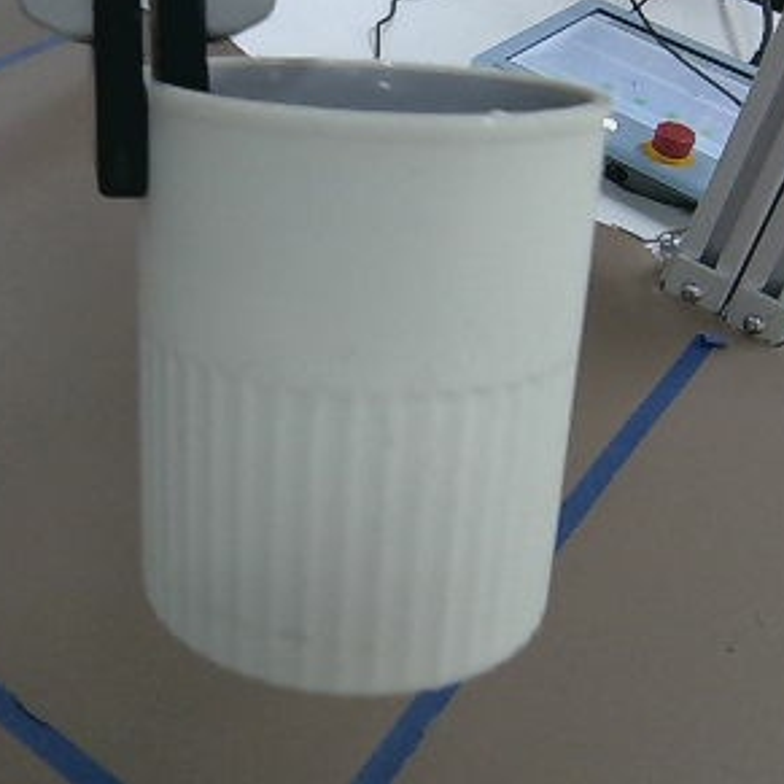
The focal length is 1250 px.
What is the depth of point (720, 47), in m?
1.139
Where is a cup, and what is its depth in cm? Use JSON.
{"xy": [370, 233], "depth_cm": 22.0}
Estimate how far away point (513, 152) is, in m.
0.220
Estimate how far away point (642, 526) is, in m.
0.491
